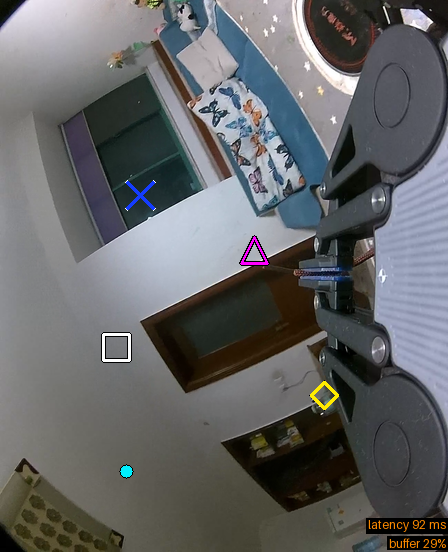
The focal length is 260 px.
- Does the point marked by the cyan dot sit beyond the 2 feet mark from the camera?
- Yep.
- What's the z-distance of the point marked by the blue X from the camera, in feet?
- 8.8 feet.
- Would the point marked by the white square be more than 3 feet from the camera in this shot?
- Yep.
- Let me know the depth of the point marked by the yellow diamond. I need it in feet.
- 7.3 feet.
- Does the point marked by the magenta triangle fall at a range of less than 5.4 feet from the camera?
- Nope.
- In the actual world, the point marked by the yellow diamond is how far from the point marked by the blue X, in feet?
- 9.6 feet.
